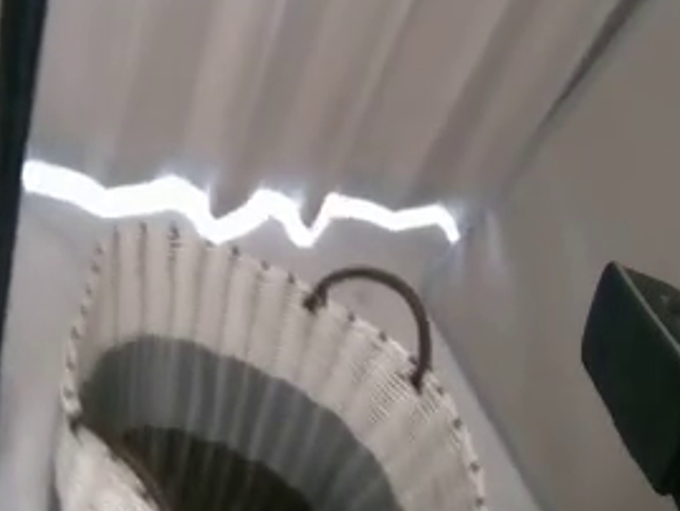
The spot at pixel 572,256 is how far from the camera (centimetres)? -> That's 146.2 cm.
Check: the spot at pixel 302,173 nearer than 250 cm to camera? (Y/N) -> Y
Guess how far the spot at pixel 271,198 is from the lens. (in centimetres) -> 167.6 cm, roughly.
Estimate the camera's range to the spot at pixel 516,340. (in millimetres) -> It's about 1549 mm away.
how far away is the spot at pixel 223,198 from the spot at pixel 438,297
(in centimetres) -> The distance is about 50.1 cm.
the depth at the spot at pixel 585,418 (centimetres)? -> About 138.9 cm.
